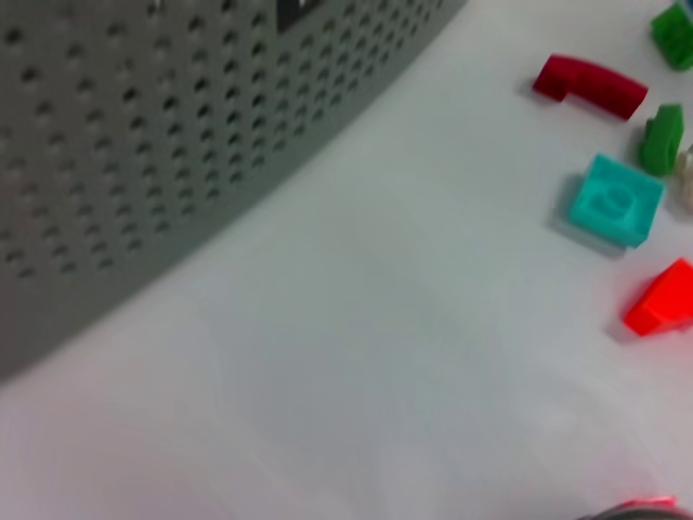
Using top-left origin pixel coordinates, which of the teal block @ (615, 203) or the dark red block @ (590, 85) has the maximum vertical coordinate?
The teal block

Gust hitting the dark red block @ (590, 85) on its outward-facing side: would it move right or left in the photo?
Left

